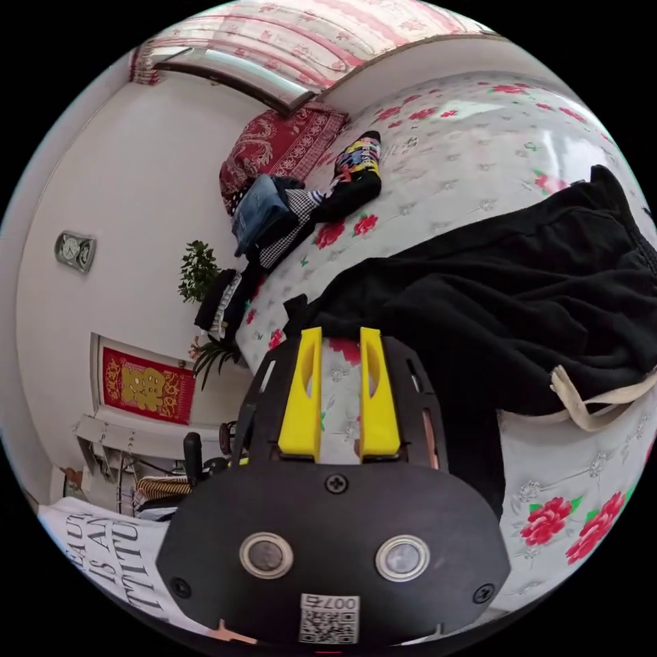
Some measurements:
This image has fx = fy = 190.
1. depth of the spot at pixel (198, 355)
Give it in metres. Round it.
1.41 m
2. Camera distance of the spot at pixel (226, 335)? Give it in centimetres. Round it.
98 cm
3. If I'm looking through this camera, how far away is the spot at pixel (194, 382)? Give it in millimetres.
1612 mm
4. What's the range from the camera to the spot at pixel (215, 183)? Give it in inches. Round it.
46 in
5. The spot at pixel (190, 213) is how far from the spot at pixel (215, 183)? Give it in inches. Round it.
13 in
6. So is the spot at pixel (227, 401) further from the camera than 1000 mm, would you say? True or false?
True
